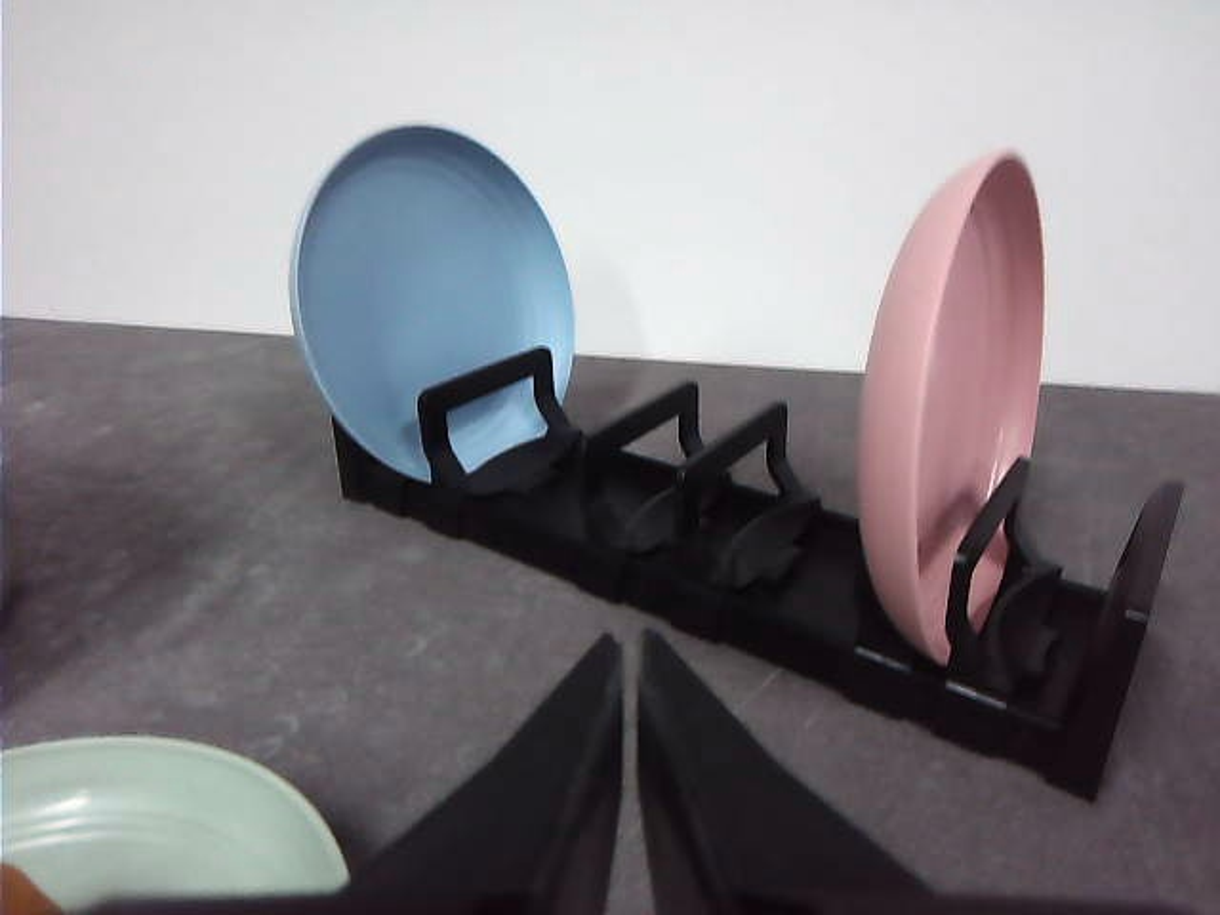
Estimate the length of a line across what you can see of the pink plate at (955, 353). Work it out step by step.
Physical size: about 17.0 cm
Edges: (926, 655), (970, 167)
Apparent size = sqrt((970 - 926)^2 + (655 - 167)^2) = 490 px
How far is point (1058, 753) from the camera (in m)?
0.307
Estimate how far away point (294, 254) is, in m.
0.413
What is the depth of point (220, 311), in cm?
81.1
